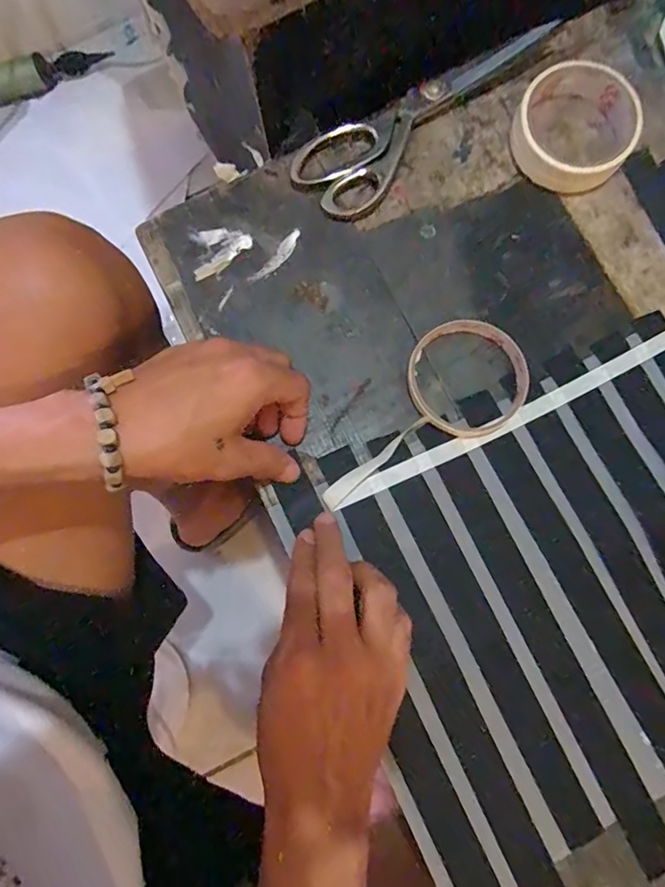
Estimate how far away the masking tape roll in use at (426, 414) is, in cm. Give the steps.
Edges: (324, 492), (529, 389)
Real span ≈ 16.2 cm
Apparent span = sqrt((529 - 324)^2 + (492 - 389)^2) = 229 px
Focal length ≈ 500 px
Distance = focal length * real span / apparent span = 500 * 16.2 / 229 = 35.4 cm
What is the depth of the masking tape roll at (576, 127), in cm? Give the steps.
Edges: (576, 59), (576, 194)
Real span ≈ 10.3 cm
Apparent span = 194 - 59 = 135 px
Distance = focal length * real span / apparent span = 500 * 10.3 / 135 = 38.1 cm
